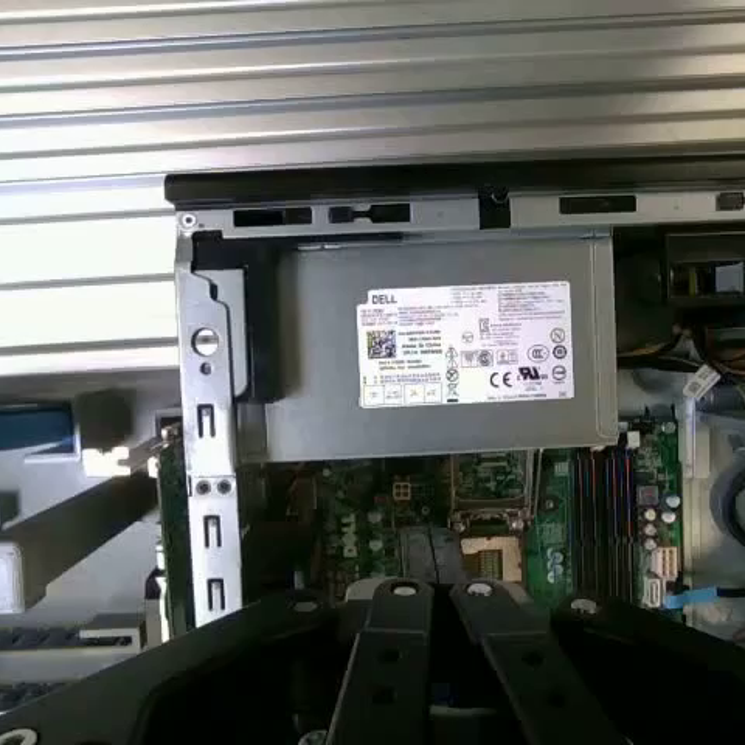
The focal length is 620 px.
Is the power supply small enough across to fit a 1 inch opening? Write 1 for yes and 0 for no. 0
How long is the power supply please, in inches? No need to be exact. In real life, the power supply is about 5 inches long.
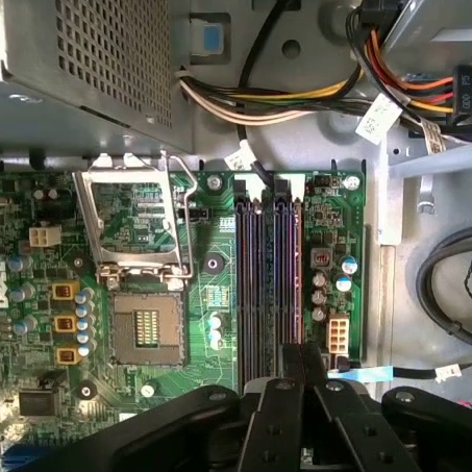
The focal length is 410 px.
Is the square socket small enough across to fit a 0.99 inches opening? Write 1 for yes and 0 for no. 0
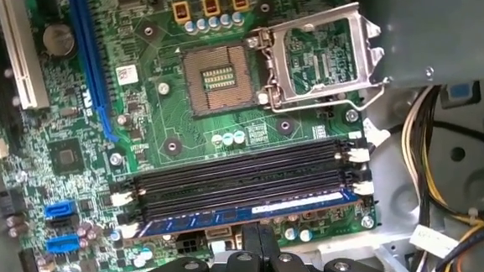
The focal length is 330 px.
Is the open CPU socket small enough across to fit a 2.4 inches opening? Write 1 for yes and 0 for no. 1
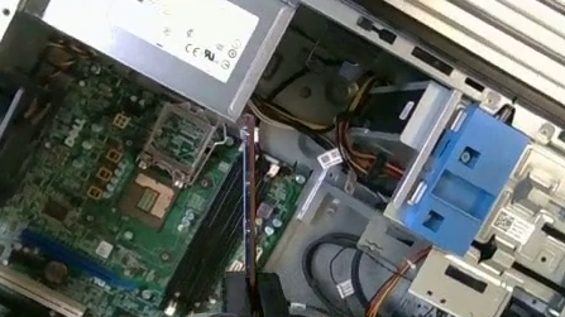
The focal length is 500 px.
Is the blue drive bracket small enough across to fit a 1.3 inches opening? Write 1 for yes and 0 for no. 0
